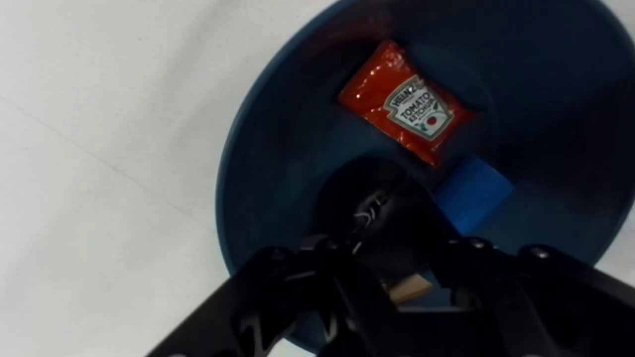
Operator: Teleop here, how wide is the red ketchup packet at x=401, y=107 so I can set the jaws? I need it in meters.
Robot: 0.031 m
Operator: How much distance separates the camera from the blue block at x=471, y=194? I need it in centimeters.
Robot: 19.0 cm
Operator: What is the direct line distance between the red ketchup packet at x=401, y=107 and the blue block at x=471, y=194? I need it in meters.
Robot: 0.060 m
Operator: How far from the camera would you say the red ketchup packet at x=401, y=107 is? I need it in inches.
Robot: 6.9 in
